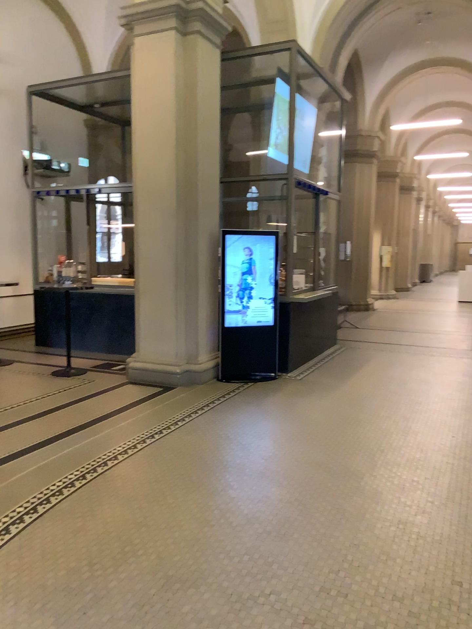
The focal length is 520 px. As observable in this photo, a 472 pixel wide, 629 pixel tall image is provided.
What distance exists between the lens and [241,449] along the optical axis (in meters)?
4.07

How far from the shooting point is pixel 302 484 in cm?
348

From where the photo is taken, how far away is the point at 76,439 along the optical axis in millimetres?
4223

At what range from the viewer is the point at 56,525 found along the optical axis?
291 centimetres

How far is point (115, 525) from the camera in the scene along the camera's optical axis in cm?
292

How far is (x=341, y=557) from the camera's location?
264 cm

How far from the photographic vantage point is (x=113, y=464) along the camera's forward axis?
12.3 ft

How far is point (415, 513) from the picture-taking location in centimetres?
311

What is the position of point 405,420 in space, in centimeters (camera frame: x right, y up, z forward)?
(152, -100, 466)

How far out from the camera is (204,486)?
11.2 ft

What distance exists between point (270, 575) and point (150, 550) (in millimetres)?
637

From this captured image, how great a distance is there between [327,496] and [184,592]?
4.10ft

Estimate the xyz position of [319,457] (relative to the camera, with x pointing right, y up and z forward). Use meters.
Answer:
(0.63, -1.12, 3.93)

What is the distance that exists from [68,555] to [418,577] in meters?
1.71

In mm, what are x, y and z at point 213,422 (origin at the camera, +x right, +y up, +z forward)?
(-191, -1039, 4723)
